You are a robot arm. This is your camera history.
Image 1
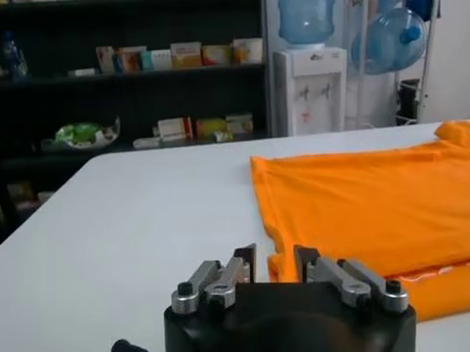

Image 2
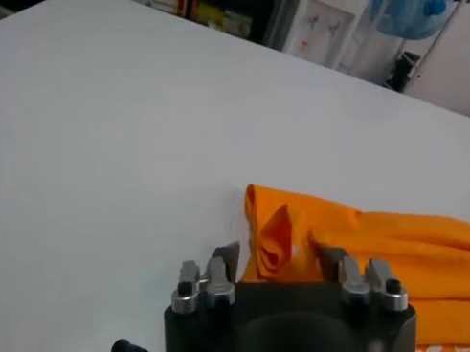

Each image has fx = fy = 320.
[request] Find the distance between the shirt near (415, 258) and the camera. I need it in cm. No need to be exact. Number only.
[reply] 27
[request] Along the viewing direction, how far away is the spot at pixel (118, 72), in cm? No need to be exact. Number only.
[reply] 38
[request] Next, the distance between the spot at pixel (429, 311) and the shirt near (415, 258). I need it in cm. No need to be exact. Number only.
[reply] 4
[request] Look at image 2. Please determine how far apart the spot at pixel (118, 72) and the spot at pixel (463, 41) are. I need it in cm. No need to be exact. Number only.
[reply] 209
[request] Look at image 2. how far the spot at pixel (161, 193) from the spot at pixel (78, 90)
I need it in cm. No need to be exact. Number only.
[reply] 16
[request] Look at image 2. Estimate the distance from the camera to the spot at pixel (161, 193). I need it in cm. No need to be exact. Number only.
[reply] 26
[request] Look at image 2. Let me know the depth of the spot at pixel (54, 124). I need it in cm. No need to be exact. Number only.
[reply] 29
